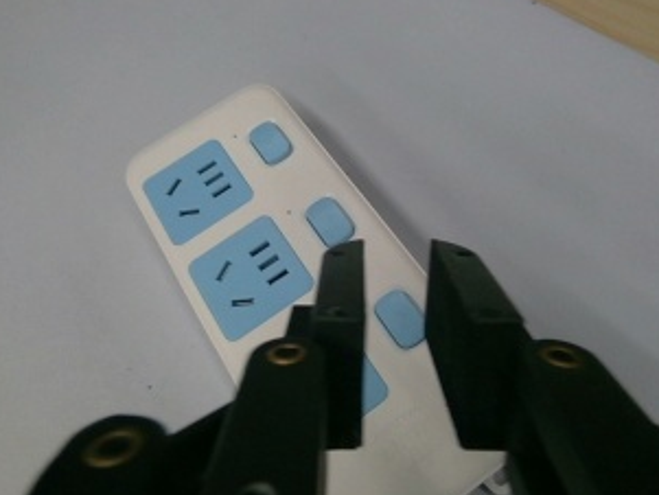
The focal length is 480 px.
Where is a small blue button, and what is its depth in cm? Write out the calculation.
Location: (397, 312)
Edge pixels: (386, 296), (419, 340)
Size in pixels = sqrt((419 - 386)^2 + (340 - 296)^2) = 55 px
Real size: about 1.7 cm
Depth = focal length * real size / size in pixels = 480 * 1.7 / 55 = 14.8 cm
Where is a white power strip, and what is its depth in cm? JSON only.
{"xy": [250, 200], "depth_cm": 17.3}
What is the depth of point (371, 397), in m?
0.141
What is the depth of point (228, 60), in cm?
23.9
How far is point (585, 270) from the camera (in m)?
0.176
